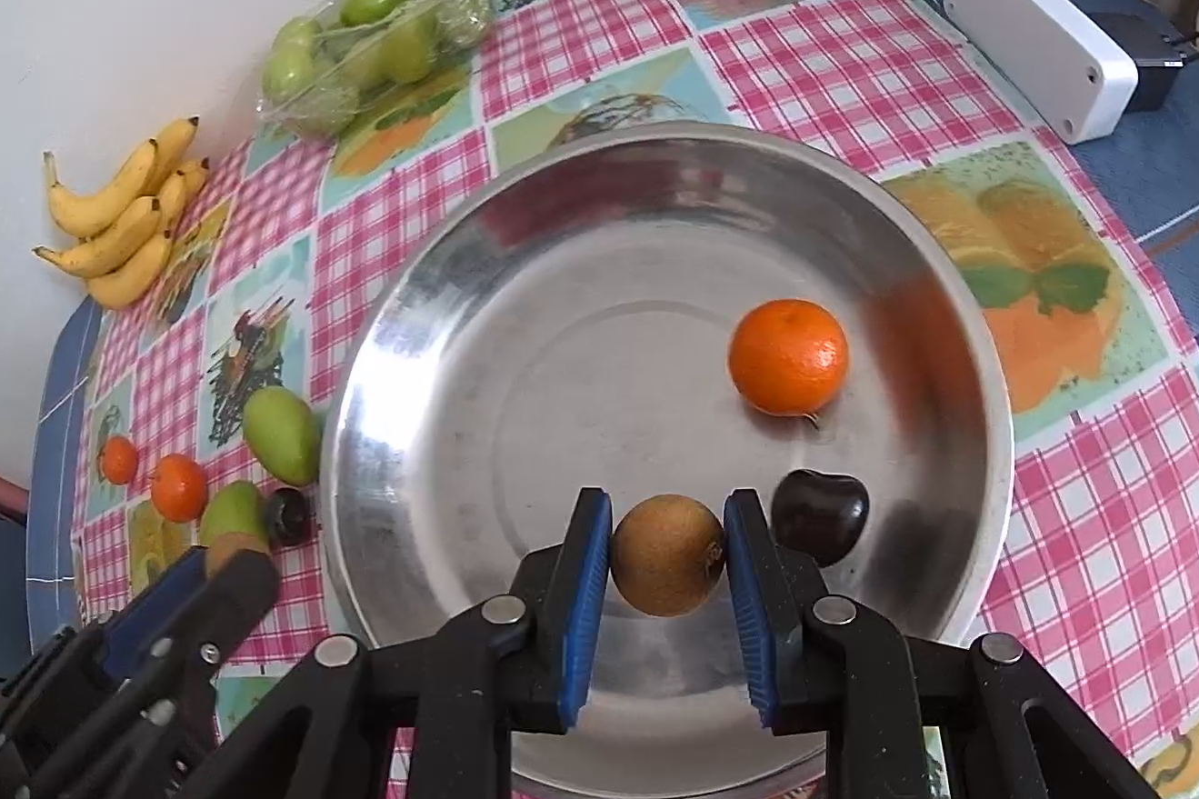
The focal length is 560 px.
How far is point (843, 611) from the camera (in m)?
0.074
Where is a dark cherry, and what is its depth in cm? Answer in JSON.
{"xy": [820, 517], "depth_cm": 14.7}
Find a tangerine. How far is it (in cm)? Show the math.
Pixel: (788, 358)
Edges: (727, 358), (848, 358)
Size in pixels = 848 − 727 = 121 px
Real size ≈ 3.7 cm
Distance = focal length × real size ÷ size in pixels = 560 × 3.7 ÷ 121 = 17.1 cm
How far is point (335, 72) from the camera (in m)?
0.277
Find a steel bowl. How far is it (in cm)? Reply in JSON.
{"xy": [434, 299], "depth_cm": 21.5}
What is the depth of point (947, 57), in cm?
22.5
